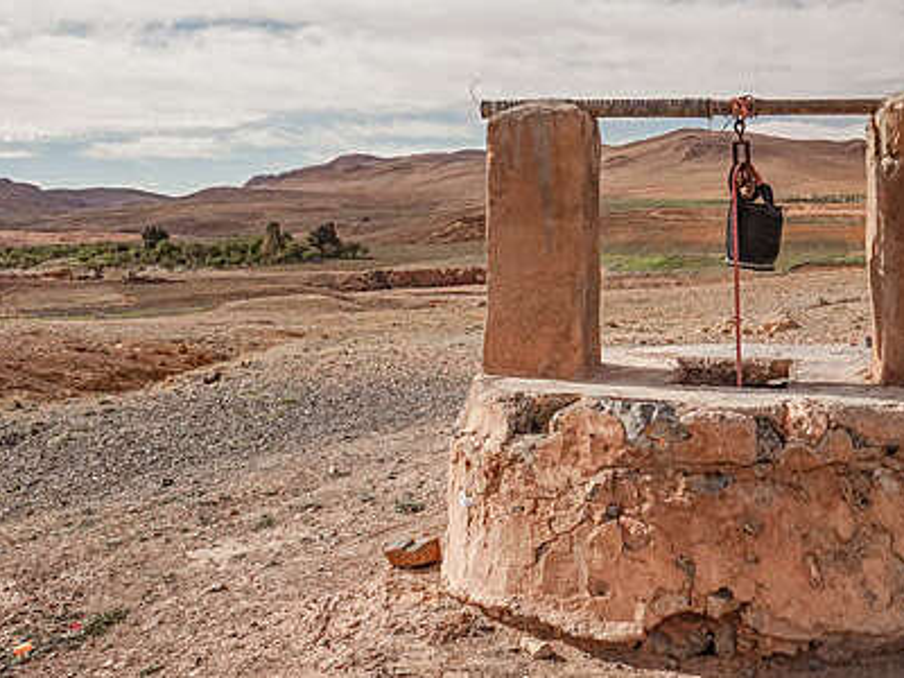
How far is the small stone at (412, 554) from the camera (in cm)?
587.5
